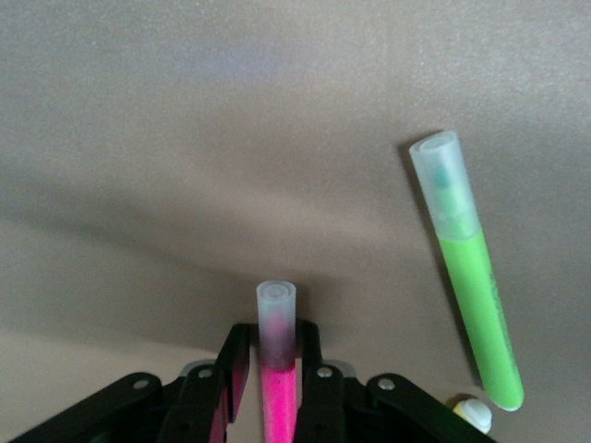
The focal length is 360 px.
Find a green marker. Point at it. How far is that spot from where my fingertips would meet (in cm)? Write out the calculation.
Where the fingertips would meet: pixel (275, 360), depth ~ 16.4 cm
Green marker: pixel (472, 287), depth ~ 13.6 cm
Ahead = object depth - fingertip depth = 13.6 - 16.4 = -2.8 cm
Right of the fingertips ~ 7.7 cm
Down from the fingertips ~ -3.9 cm
Straight-line distance = sqrt(ahead**2 + right**2 + down**2) = sqrt((-2.8)**2 + 7.7**2 + (-3.9)**2) = 9.1 cm
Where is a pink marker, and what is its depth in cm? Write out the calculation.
Position in the image: (278, 387)
Opposite edges: (260, 361), (294, 361)
Size in pixels = 294 - 260 = 34 px
True size ~ 1.4 cm
Distance = focal length * true size / size in pixels = 360 * 1.4 / 34 = 14.8 cm
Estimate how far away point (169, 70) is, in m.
0.11
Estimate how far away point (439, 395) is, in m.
0.17
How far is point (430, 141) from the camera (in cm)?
11.9
